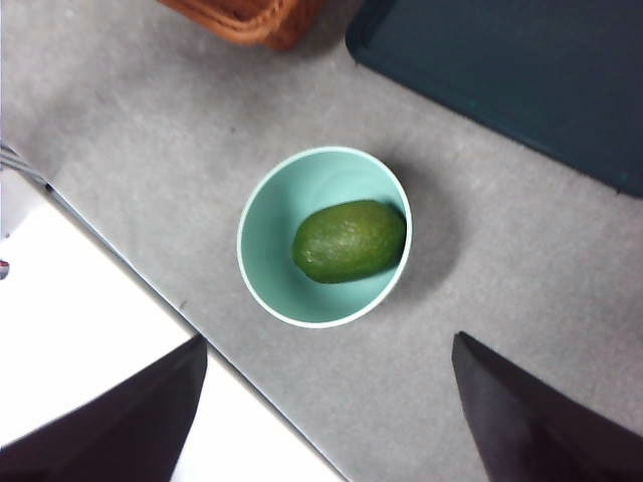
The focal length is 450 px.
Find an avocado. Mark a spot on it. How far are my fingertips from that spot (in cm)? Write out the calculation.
Where the fingertips would meet: at (333, 348), depth ~ 12.3 cm
Avocado: at (347, 241), depth ~ 29.1 cm
Ahead = object depth - fingertip depth = 29.1 - 12.3 = 16.8 cm
Right of the fingertips ~ 1.0 cm
Down from the fingertips ~ -2.8 cm
Straight-line distance = sqrt(ahead**2 + right**2 + down**2) = sqrt(16.8**2 + 1.0**2 + (-2.8)**2) = 17.1 cm
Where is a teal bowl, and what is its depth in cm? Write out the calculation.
Position in the image: (319, 178)
Edges: (324, 147), (324, 326)
Span in the image = 326 - 147 = 179 px
Physical span ~ 11.9 cm
Distance from the camera = focal length * physical span / span in the image = 450 * 11.9 / 179 = 29.9 cm
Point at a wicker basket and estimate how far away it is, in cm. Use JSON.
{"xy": [273, 22], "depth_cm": 33.4}
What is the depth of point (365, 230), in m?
0.29
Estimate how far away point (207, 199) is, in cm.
39.6
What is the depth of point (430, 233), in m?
0.32
